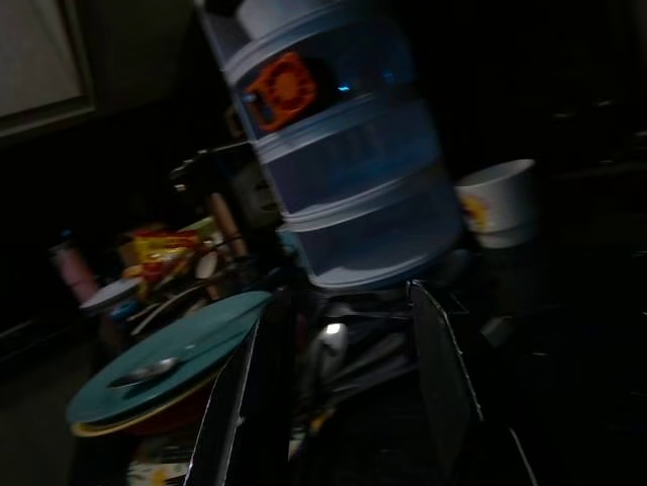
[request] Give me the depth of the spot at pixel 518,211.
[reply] The camera is 43.7 cm from the spot at pixel 518,211.
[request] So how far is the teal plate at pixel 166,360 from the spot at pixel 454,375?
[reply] Approximately 38.4 cm.
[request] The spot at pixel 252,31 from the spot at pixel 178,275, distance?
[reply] I get 72.1 cm.
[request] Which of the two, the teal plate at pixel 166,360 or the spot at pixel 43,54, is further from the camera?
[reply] The spot at pixel 43,54, by depth.
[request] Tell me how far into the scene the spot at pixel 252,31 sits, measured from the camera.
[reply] Maybe 52.3 cm.
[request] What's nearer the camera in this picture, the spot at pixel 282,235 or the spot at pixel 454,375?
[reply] The spot at pixel 454,375 is closer.
